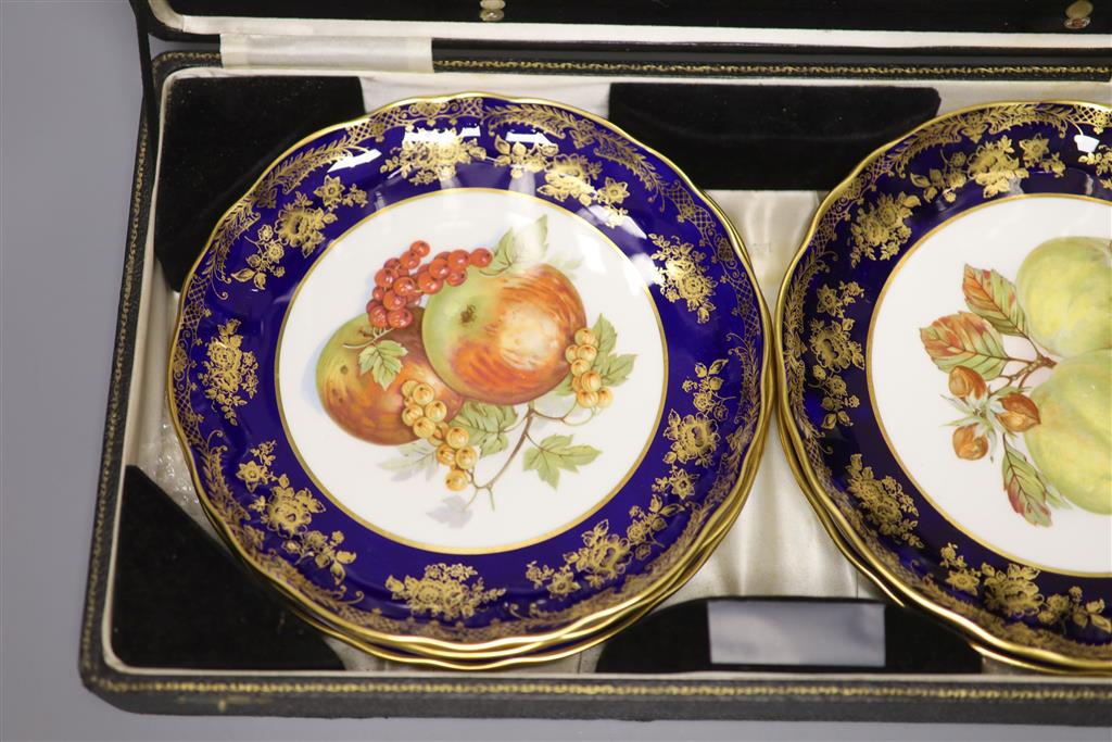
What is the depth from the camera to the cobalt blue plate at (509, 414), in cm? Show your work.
Edges: (168, 392), (775, 392)
Actual size parallel to the image plane ≈ 22.4 cm
Size in the image = 775 - 168 = 607 px
Focal length ≈ 2160 px
Distance = focal length * actual size / size in the image = 2160 * 22.4 / 607 = 79.7 cm
